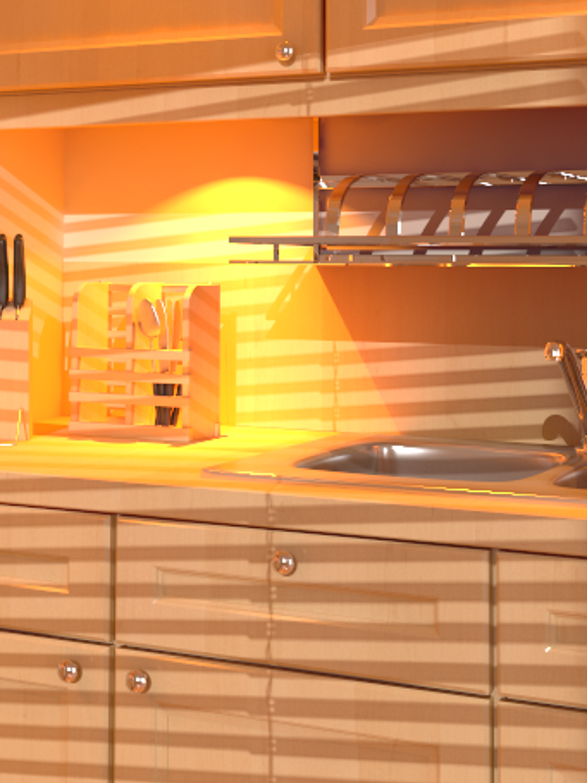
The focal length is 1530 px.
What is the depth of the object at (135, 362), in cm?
223.7
